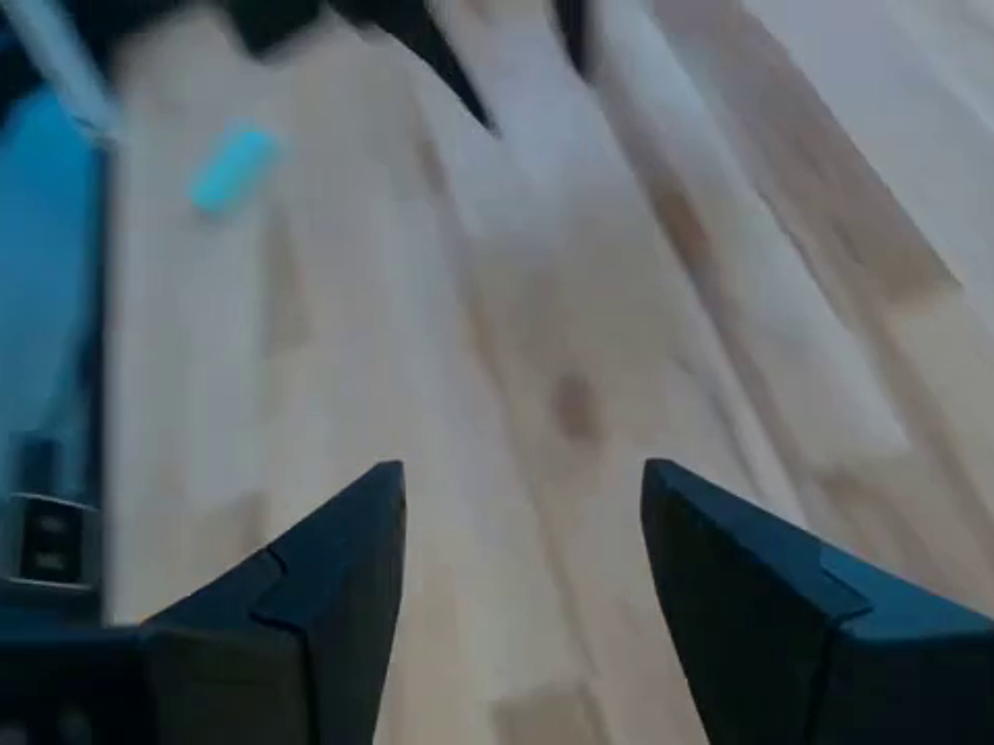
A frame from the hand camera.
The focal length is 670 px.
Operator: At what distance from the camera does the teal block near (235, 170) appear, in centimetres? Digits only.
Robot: 41
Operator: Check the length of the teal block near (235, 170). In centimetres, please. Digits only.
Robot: 6
